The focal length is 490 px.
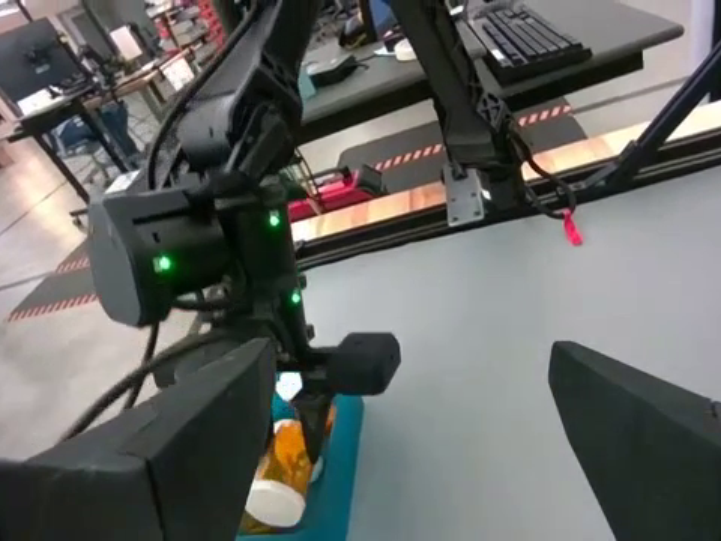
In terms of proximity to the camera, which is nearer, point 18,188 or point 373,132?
point 373,132

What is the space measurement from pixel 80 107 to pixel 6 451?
8.551 ft

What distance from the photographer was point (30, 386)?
2507 millimetres

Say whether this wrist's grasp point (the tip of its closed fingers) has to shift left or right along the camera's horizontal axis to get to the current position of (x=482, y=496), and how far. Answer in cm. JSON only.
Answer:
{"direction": "right", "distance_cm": 8.5}

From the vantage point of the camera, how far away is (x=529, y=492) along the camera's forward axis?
37.2 centimetres

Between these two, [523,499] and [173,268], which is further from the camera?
[523,499]

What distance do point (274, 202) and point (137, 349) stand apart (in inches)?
93.34

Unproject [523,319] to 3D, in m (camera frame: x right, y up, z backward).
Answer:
(0.173, -0.052, -0.511)

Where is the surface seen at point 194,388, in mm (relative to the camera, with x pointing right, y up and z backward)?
(-27, -19, -80)

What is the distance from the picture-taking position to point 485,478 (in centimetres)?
39.3

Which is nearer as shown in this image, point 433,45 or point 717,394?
point 717,394

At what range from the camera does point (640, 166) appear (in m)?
0.59

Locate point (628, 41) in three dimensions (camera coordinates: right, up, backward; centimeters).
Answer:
(46.2, 39.5, -82.4)

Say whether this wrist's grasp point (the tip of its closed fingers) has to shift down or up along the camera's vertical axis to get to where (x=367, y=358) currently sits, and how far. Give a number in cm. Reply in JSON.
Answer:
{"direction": "down", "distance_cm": 3.8}

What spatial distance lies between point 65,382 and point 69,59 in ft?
8.43

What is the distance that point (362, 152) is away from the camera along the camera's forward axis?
312.6cm

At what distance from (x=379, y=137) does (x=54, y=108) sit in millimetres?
2395

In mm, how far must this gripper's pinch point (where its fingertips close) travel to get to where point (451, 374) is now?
397

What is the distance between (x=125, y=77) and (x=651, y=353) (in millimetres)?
4654

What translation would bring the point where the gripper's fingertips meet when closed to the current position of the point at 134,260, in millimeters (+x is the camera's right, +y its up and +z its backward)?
(-135, 25, -157)

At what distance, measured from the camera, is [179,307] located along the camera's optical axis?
305 mm

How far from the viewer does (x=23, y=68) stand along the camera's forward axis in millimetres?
3489

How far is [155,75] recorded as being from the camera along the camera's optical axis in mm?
4127

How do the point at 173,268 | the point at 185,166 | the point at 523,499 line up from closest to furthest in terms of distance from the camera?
the point at 173,268 < the point at 185,166 < the point at 523,499

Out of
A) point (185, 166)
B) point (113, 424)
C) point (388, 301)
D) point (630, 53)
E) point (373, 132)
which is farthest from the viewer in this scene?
point (373, 132)

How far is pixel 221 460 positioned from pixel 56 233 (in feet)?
16.25

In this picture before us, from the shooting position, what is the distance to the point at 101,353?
2.50 m
